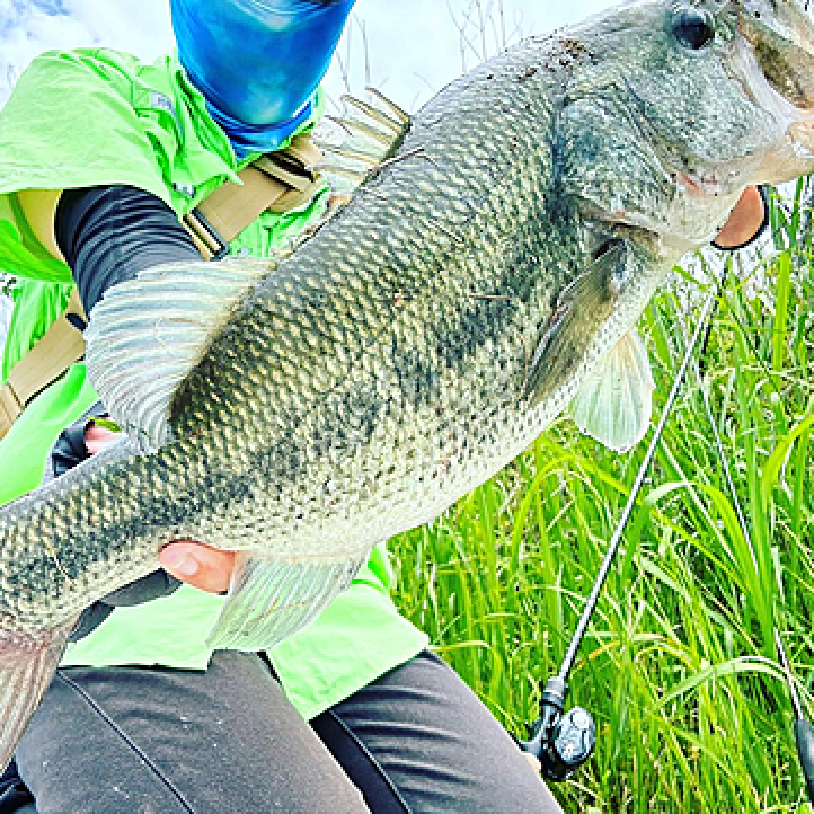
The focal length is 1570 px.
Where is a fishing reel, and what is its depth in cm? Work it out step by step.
Location: (560, 733)
Edge pixels: (560, 677), (560, 781)
Size in pixels = 781 - 677 = 104 px
Actual size ≈ 10.7 cm
Distance = focal length × actual size / size in pixels = 1570 × 10.7 / 104 = 161.5 cm
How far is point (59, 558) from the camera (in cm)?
123.7
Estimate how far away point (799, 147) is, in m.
1.242
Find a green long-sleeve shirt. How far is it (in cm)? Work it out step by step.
Location: (181, 172)
Edge pixels: (46, 55), (303, 713)
Size in pixels = √((303 - 46)² + (713 - 55)²) = 706 px
Actual size ≈ 68.6 cm
Distance = focal length × actual size / size in pixels = 1570 × 68.6 / 706 = 152.6 cm
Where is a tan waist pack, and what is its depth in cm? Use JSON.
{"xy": [66, 339], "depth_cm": 156.9}
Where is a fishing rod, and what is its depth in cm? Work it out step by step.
Location: (578, 724)
Edge pixels: (542, 774), (718, 292)
Size in pixels = √((718 - 542)² + (774 - 292)²) = 513 px
Actual size ≈ 52.8 cm
Distance = focal length × actual size / size in pixels = 1570 × 52.8 / 513 = 161.6 cm
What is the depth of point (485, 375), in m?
1.214
